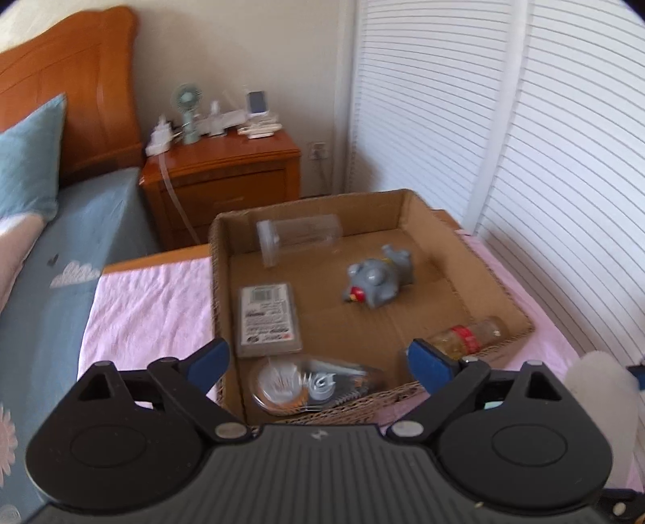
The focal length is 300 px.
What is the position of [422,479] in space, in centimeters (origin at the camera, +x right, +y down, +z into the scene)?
(1.9, 3.9, 4.3)

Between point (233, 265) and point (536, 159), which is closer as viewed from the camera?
point (233, 265)

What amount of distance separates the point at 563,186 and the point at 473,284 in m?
0.338

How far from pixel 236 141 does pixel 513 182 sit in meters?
0.786

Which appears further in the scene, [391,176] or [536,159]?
[391,176]

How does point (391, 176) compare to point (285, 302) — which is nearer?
point (285, 302)

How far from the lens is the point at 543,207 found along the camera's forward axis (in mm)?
444

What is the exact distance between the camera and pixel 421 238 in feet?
1.218

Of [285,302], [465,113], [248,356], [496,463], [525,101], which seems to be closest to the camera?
[496,463]

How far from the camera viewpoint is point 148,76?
0.788 meters

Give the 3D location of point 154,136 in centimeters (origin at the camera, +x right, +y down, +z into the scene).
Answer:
(-53.3, -43.4, 79.7)

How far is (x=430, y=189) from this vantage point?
826 millimetres

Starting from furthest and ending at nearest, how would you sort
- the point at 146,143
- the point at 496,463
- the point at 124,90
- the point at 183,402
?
the point at 146,143 > the point at 124,90 > the point at 183,402 > the point at 496,463

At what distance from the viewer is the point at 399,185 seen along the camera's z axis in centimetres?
98.3

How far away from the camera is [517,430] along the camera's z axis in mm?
50

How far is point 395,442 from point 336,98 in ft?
4.334

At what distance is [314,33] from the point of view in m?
0.909

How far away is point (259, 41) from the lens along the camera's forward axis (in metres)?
0.869

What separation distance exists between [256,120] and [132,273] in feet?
2.492

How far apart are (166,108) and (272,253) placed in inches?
38.13

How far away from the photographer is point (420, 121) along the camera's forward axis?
0.773m

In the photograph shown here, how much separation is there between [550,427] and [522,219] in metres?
0.596

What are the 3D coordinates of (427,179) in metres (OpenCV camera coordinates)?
(0.324, -0.273, 0.831)
